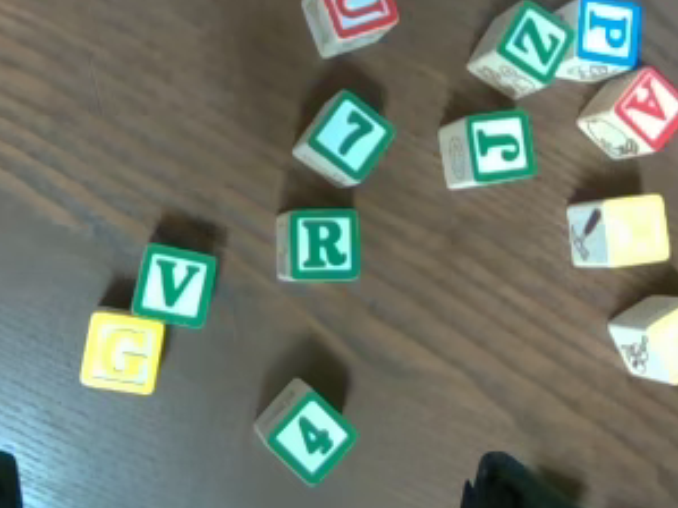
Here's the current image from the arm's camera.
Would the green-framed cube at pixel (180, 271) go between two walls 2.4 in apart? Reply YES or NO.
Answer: YES.
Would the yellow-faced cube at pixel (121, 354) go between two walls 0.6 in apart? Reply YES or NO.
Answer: NO.
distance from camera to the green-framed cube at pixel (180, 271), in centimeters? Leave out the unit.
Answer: 30.5
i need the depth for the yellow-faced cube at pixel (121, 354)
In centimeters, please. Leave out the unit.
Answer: 30.0
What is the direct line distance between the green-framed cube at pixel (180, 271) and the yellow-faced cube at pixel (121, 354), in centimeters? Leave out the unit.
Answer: 4.2
